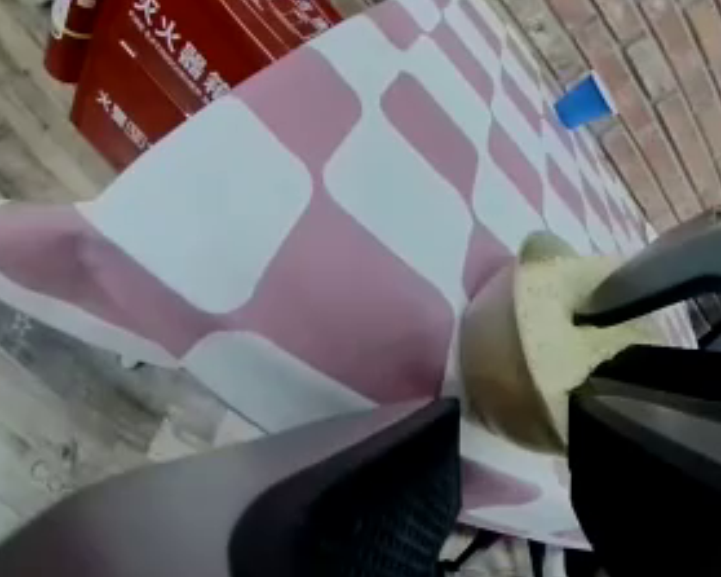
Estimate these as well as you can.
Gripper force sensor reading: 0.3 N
Prompt: What's the depth of the point located at [497, 345] in this frame in m? Return JSON.
Response: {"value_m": 0.153}

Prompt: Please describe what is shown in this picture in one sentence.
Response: A dark gripper is positioned at a rounded beige object with a pale yellowish face on a table covered by a pink and white checked cloth, with a blue cup, a brick-patterned wall and a red box in the background.

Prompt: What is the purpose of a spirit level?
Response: A spirit level is used to check whether a surface is horizontal or vertical.

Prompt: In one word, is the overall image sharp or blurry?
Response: Blurry

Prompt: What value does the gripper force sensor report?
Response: 0.3 N

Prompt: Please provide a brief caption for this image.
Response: Gripper at a checked tablecloth

